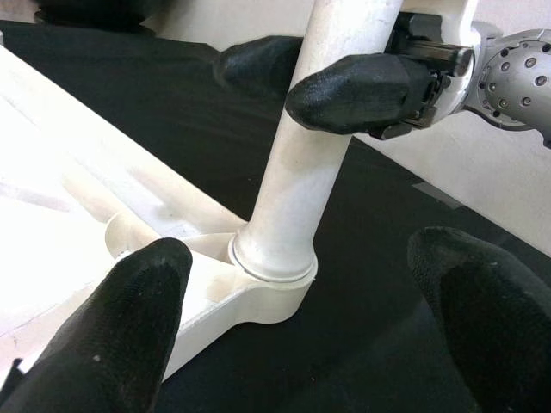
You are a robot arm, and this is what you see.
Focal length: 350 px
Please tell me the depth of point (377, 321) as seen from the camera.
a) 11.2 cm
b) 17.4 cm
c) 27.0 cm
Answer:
c
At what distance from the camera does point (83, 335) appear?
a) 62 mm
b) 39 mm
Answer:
a
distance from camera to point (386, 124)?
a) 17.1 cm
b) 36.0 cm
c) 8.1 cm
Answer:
a
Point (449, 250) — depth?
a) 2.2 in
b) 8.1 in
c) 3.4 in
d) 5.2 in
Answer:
c
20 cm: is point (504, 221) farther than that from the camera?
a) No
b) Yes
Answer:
b
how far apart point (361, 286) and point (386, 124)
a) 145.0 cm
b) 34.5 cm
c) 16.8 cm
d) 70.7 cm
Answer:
c
